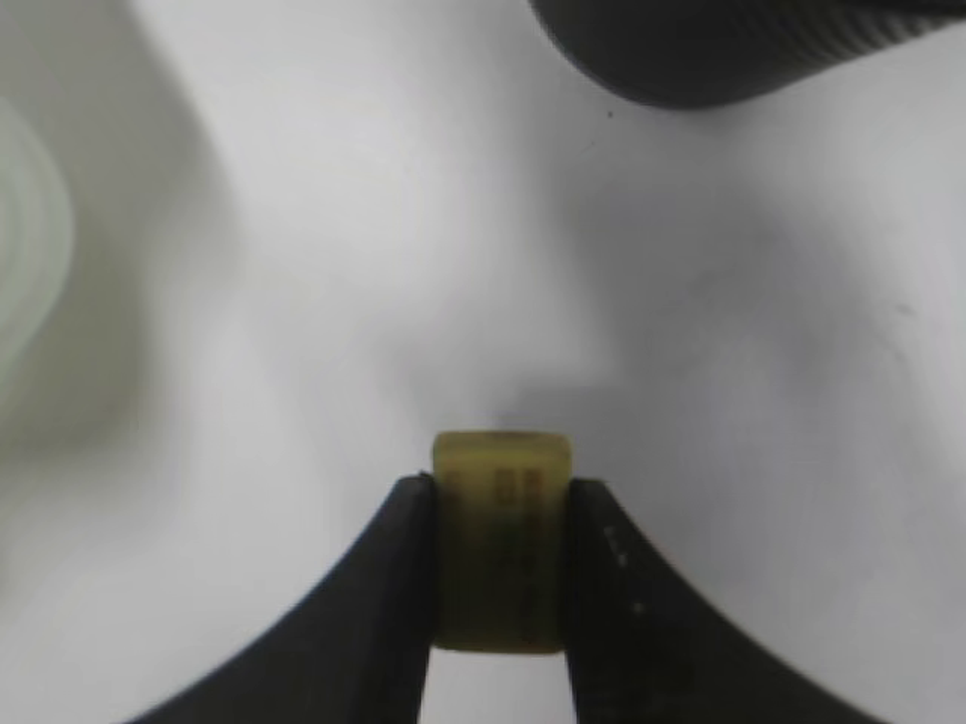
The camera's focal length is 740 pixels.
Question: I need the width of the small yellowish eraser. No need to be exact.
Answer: About 0.02 m.

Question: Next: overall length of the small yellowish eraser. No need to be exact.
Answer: About 0.03 m.

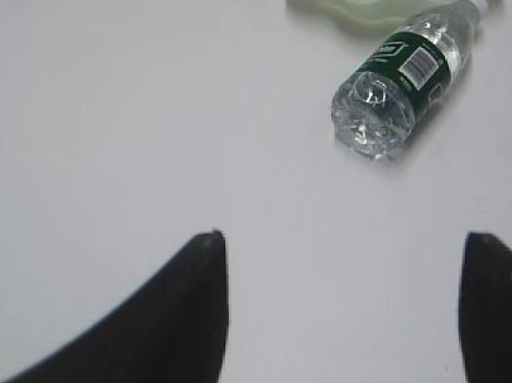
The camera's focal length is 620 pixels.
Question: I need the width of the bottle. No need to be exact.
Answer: About 0.06 m.

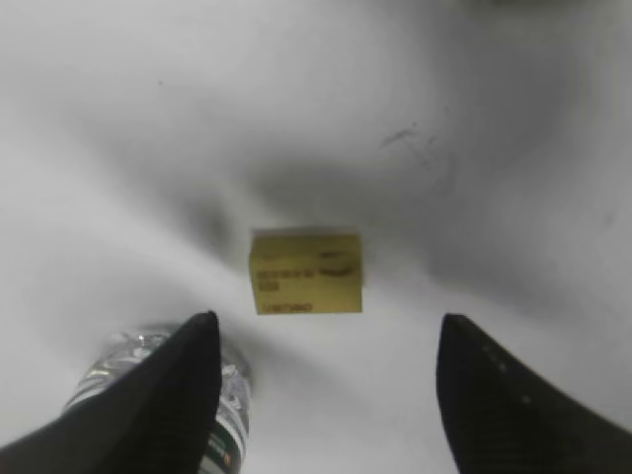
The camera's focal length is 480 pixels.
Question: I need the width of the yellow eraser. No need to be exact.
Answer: About 0.03 m.

